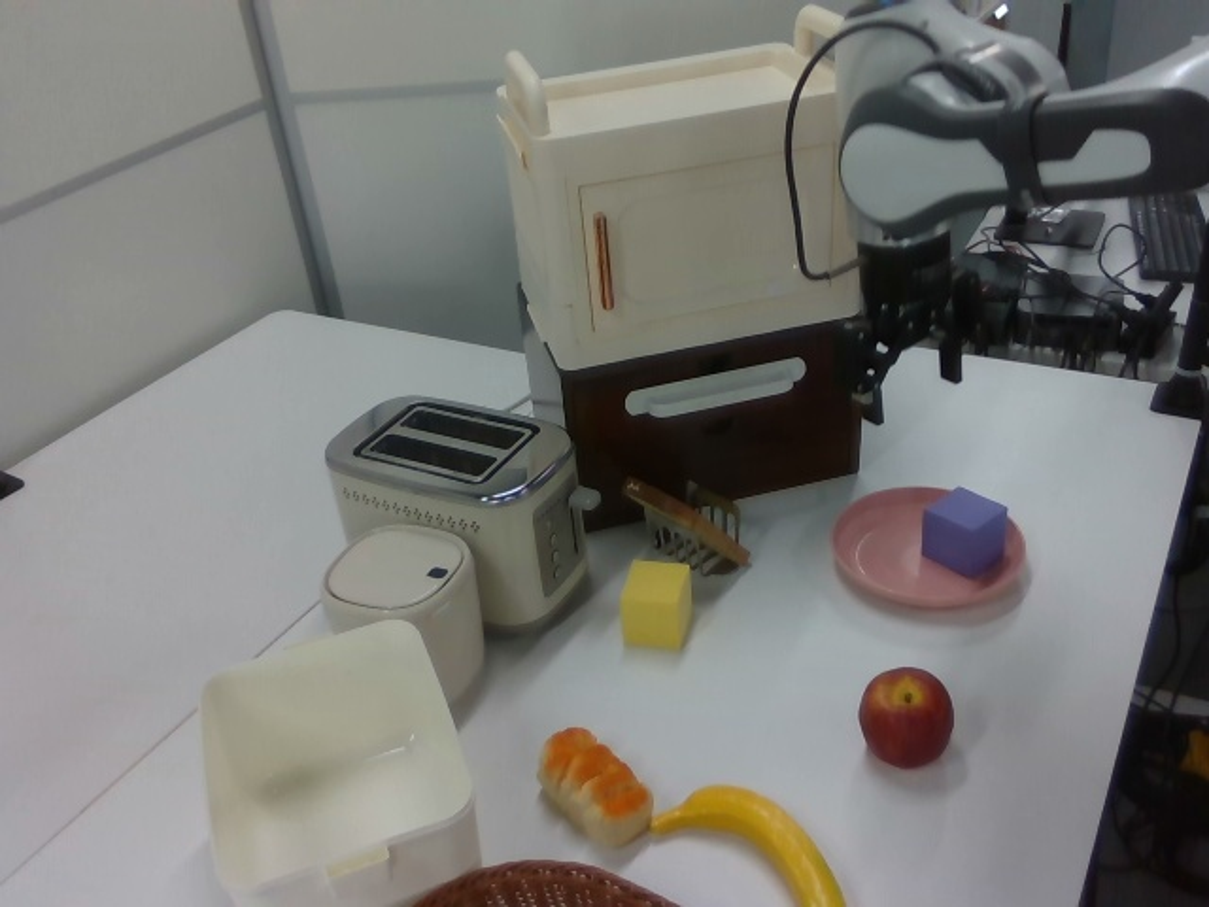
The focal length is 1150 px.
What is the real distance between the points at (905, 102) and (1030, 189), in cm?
10.3
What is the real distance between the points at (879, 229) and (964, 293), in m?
0.13
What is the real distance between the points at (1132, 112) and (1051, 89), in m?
0.16
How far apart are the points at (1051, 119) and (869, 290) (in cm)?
29.2
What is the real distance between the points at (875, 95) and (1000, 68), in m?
0.09
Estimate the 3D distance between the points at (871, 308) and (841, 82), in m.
0.19
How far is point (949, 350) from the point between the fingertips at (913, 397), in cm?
5.3
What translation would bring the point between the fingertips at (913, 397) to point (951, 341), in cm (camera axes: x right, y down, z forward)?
3.1, -5.0, -1.0
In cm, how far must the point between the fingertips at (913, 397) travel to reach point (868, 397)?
6.3
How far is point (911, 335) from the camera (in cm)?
98.8
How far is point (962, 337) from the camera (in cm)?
101.9
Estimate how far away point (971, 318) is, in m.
1.02
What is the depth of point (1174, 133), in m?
0.64
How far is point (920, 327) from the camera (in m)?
0.99
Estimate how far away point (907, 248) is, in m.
0.93
